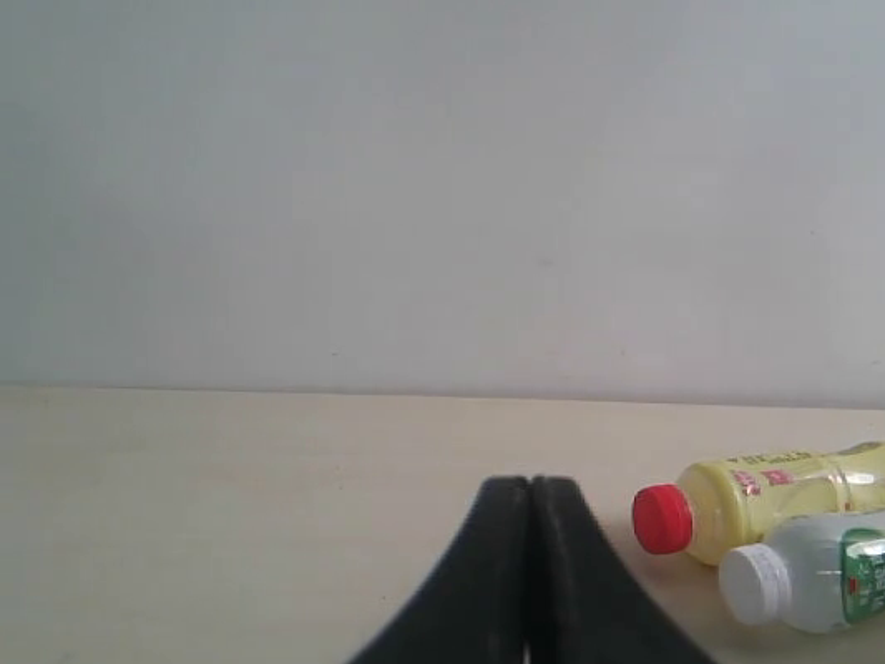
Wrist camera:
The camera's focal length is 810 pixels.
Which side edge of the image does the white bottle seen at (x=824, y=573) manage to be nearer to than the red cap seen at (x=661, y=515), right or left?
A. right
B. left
A

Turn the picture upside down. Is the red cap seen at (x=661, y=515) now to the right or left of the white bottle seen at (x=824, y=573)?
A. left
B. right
B

